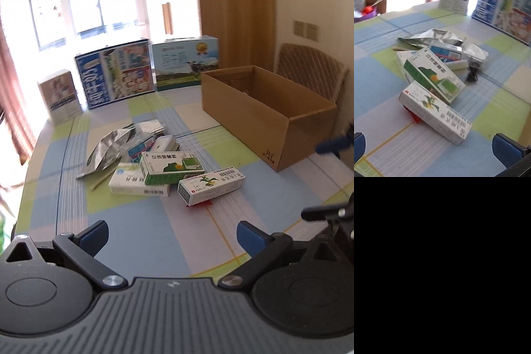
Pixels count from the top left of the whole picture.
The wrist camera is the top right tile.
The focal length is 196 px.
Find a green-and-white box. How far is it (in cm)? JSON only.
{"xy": [433, 75], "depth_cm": 35.3}
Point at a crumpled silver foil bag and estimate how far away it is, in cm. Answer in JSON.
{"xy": [429, 37], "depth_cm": 48.3}
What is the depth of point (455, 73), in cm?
38.9
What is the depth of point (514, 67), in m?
0.532
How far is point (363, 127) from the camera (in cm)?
29.8
